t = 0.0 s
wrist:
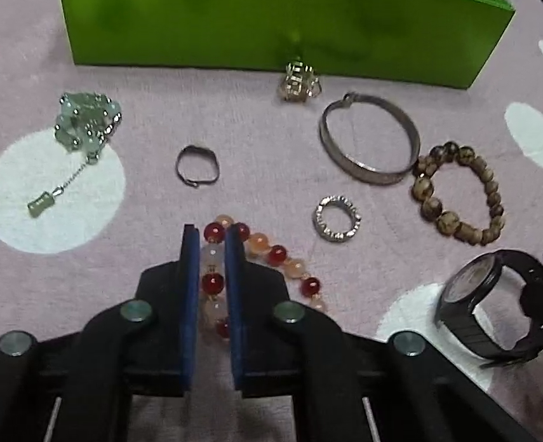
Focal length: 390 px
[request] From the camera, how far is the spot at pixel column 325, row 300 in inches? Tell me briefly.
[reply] 6.5in from the camera.
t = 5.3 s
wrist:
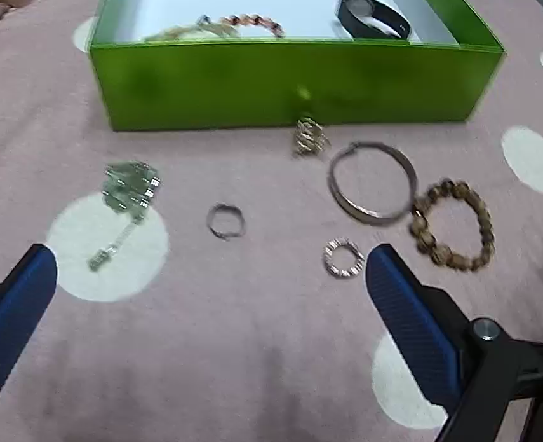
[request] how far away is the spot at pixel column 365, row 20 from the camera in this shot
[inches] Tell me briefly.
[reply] Close to 13.1in.
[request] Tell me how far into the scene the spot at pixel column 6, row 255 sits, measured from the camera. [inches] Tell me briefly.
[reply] About 7.6in from the camera.
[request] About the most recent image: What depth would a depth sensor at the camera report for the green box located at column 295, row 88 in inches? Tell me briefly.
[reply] 9.0in or so.
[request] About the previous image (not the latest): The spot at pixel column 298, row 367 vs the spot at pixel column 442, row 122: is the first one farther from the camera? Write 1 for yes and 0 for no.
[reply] 0
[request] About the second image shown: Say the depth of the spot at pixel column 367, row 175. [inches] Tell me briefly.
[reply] It's roughly 9.9in from the lens.
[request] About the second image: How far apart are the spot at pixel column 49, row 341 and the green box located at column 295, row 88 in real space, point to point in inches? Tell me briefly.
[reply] approx 8.0in
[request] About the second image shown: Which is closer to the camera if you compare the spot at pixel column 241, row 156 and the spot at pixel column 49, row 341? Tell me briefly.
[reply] Closer: the spot at pixel column 49, row 341
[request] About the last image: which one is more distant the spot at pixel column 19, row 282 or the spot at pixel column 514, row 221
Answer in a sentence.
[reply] The spot at pixel column 514, row 221 is the farther one.
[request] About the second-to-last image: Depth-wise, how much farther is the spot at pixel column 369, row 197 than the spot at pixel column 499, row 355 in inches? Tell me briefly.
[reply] I'd say 1.7in.
